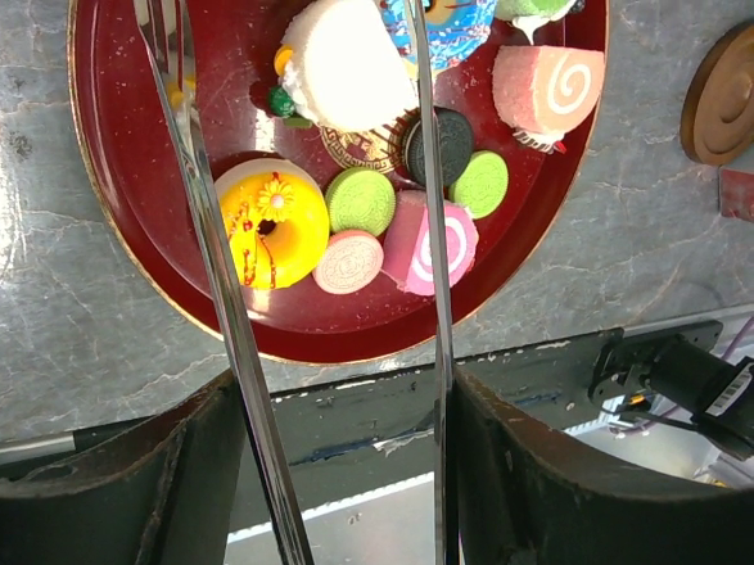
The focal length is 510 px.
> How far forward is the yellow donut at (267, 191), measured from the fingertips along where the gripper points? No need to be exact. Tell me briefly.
Close to 5 inches.
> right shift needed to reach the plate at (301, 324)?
Nope.
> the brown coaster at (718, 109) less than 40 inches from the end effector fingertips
Yep.
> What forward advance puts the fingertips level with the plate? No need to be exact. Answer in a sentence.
That'd be 5 inches.
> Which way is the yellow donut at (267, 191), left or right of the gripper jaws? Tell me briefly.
Left, judging by the image.
